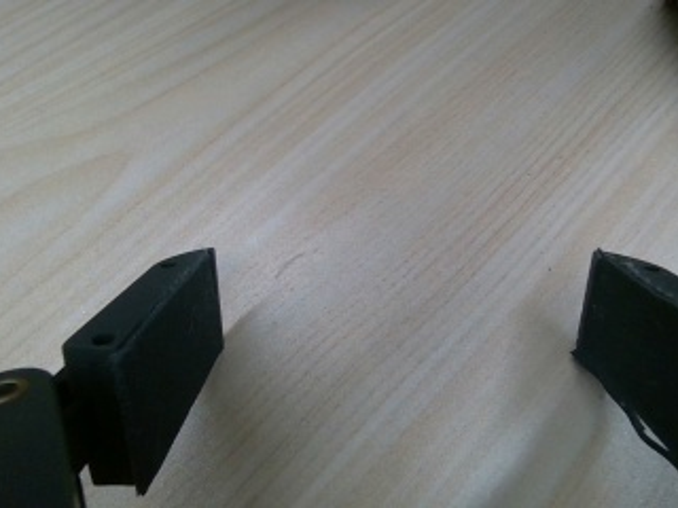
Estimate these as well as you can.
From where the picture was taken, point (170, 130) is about 5.4 inches away.
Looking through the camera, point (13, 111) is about 5.6 inches away.
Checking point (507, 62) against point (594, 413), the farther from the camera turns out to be point (507, 62).
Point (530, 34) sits 5.9 inches from the camera.
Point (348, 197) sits 4.8 inches from the camera.
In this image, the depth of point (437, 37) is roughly 5.9 inches.
